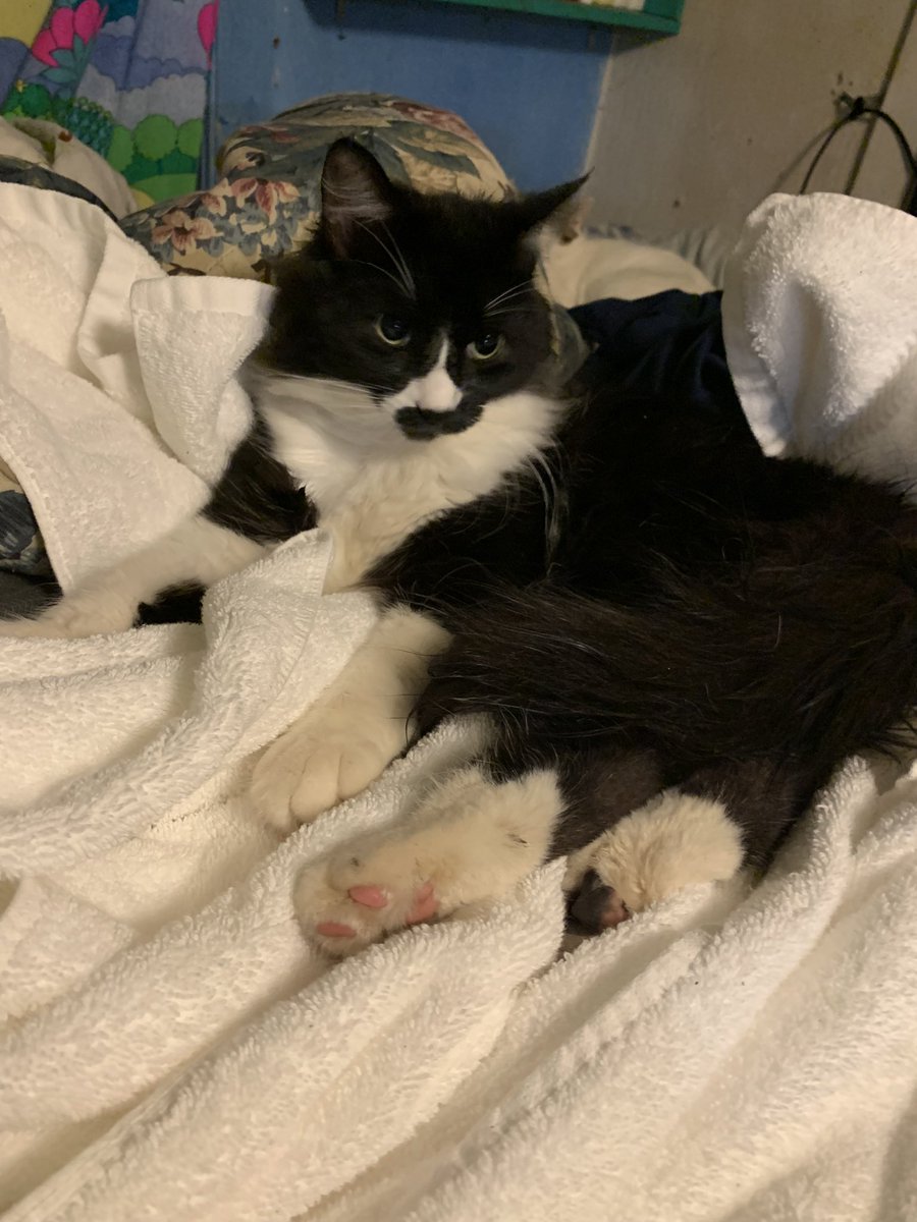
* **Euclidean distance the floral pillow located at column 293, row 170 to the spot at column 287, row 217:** 2.1 in
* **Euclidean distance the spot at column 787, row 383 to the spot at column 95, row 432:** 19.1 in
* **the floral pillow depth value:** 35.4 in
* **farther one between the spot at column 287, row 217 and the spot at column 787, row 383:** The spot at column 287, row 217
